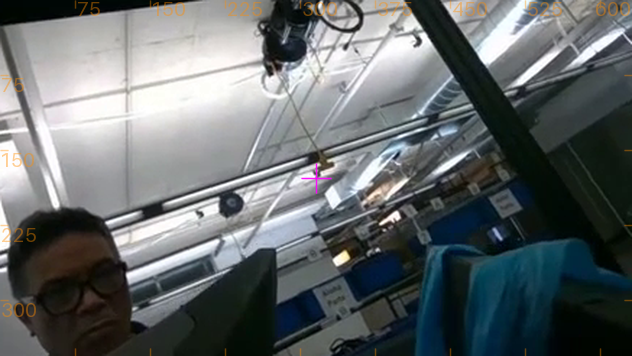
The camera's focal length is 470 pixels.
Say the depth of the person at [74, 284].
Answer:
0.66 m
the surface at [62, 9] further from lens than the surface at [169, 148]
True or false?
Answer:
False
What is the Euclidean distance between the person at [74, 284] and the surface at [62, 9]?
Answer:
0.38 m
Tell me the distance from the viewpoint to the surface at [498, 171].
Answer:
4.44 m
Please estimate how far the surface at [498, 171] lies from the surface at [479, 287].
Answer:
4.68 m
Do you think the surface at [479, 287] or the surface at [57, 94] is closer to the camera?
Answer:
The surface at [479, 287]
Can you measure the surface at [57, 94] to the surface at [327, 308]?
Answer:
2.27 m
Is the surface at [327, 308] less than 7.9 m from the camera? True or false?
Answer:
True
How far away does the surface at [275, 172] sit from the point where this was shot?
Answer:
3.39 m
